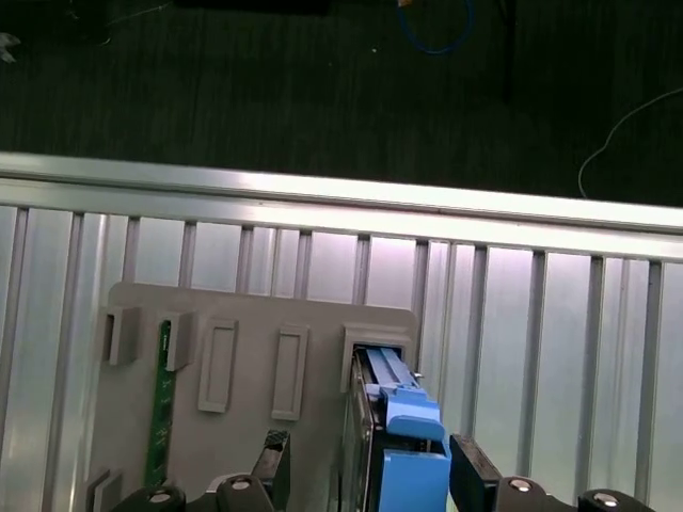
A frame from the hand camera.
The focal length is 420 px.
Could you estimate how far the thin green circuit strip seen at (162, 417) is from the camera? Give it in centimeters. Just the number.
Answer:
26.3
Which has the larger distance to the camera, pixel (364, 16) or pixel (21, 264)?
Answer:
pixel (364, 16)
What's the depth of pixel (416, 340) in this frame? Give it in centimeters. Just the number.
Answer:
28.1
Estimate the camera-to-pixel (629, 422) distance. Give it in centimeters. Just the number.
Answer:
28.3
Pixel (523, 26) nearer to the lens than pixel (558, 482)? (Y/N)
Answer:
N
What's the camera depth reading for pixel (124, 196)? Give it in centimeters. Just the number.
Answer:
28.8
